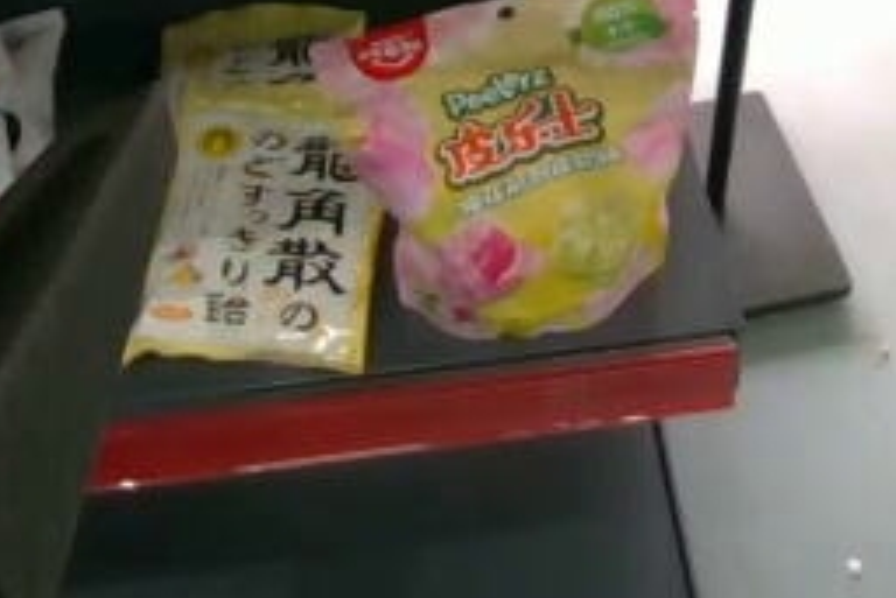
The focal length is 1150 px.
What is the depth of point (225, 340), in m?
0.612
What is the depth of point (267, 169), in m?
0.676
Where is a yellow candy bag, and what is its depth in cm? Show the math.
Location: (512, 99)
Opposite edges: (380, 198), (684, 130)
Apparent size = sqrt((684 - 380)**2 + (198 - 130)**2) = 312 px
Real size ~ 15.2 cm
Depth = focal length * real size / apparent size = 1150 * 15.2 / 312 = 56.0 cm
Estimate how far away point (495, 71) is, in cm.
52.1
